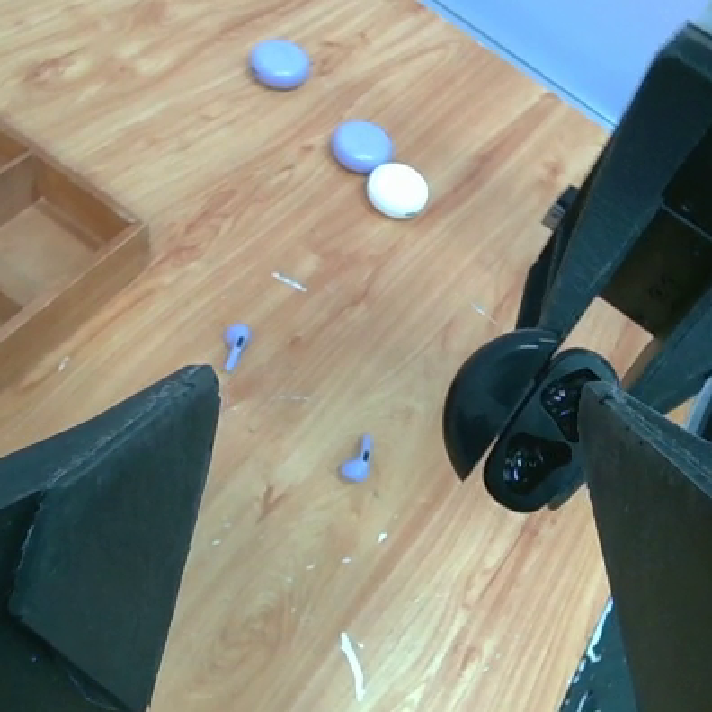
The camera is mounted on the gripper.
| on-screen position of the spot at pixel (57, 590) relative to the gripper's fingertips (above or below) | Below |
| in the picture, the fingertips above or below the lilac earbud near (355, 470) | Above |
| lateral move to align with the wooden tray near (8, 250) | Left by 25.3 cm |
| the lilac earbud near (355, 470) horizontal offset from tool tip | Left by 2.7 cm |
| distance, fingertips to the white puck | 41.8 cm |
